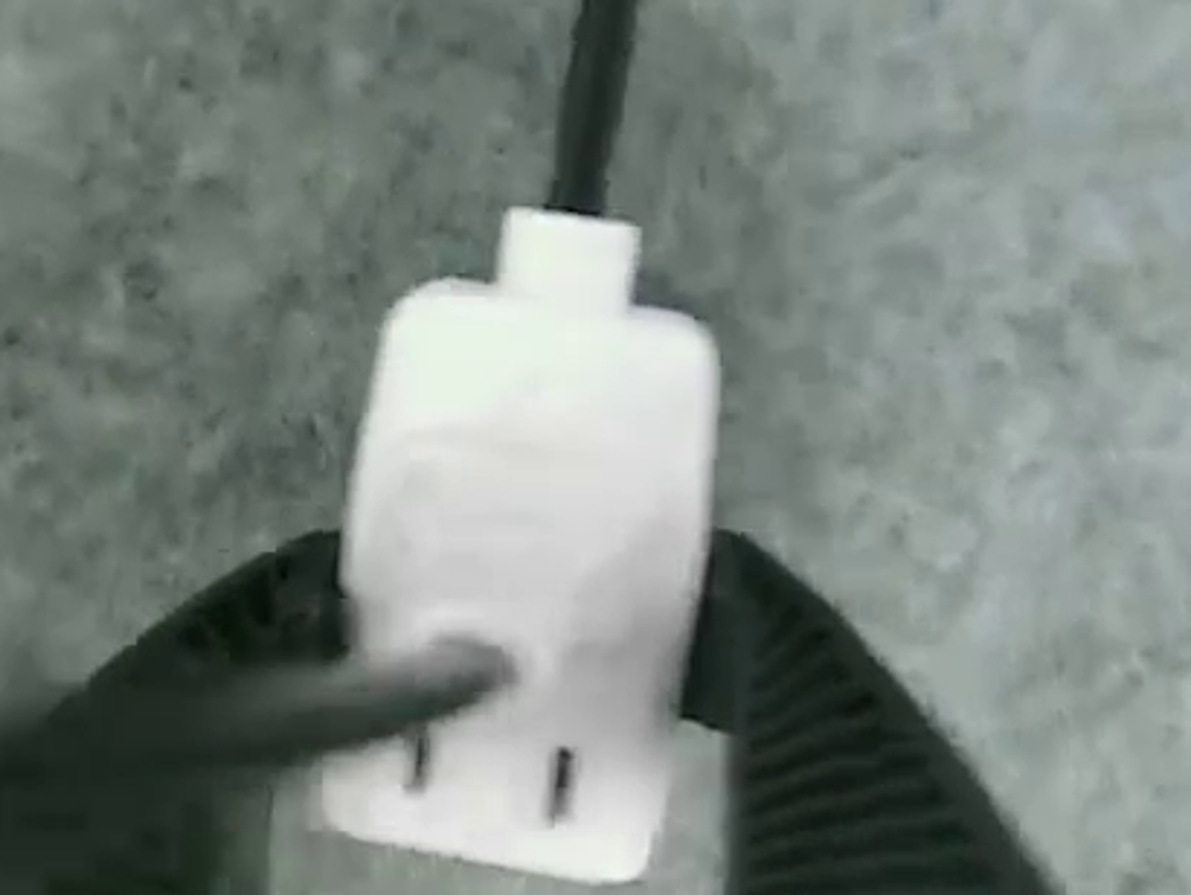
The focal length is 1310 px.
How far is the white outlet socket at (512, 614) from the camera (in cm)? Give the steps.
Actual size ~ 5.8 cm
Edges: (472, 857), (578, 215)
Size in the image = sqrt((578 - 472)**2 + (857 - 215)**2) = 651 px
Distance from the camera = focal length * actual size / size in the image = 1310 * 5.8 / 651 = 11.7 cm
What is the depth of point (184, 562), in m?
0.133
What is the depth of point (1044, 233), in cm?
14.0
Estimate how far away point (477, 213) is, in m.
0.132
